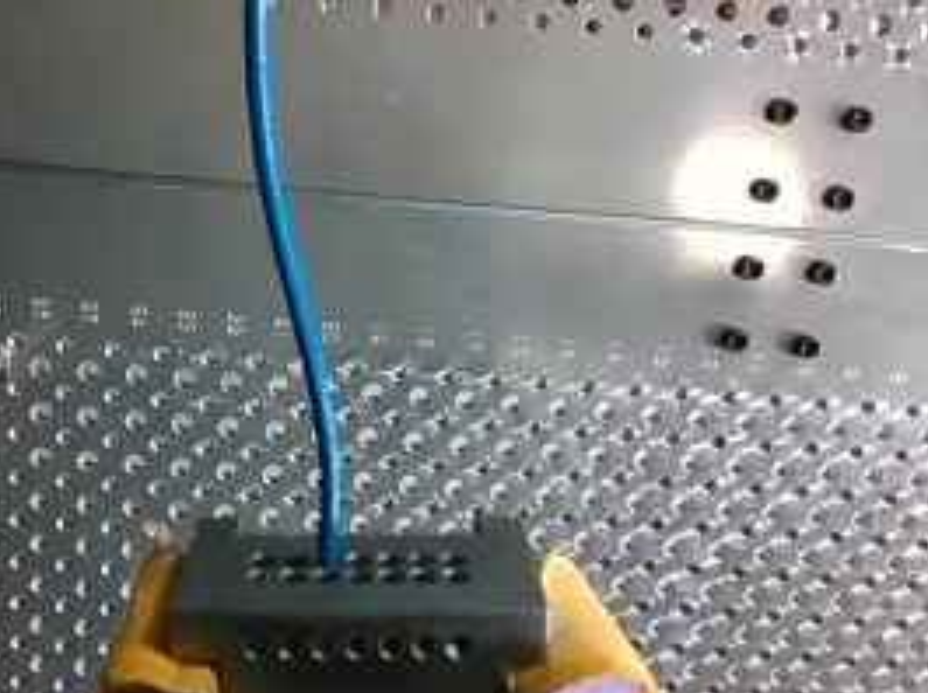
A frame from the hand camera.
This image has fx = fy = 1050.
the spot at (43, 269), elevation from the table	0.0 inches
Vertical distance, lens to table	17.0 inches
